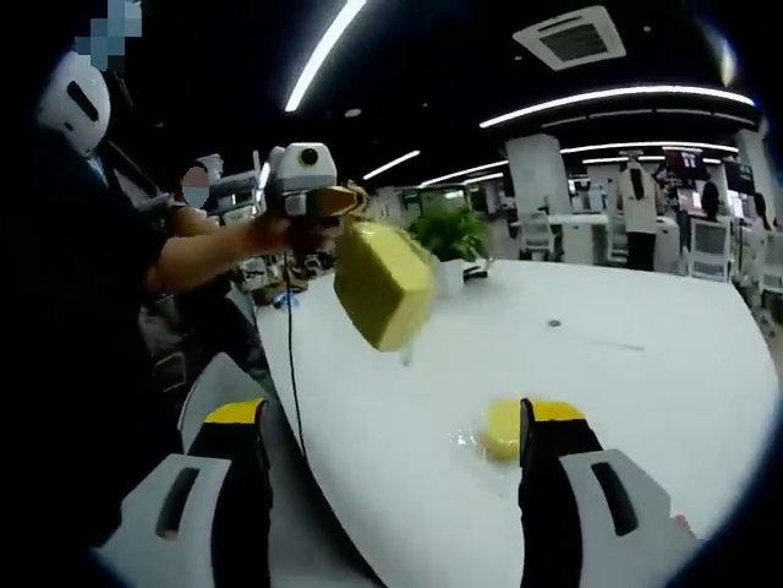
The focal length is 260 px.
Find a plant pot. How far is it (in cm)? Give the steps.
Pixel: (449, 281)
Endpoints: (449, 261), (449, 295)
Apparent span = 295 - 261 = 34 px
True span ≈ 12.0 cm
Depth = focal length × true span / apparent span = 260 × 12.0 / 34 = 91.8 cm
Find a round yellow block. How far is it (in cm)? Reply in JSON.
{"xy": [498, 435], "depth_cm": 26.3}
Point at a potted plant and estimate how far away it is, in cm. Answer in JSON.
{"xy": [449, 233], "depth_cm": 82.9}
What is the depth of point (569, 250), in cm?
253.0
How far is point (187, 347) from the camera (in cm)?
135.5
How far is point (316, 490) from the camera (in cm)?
26.1
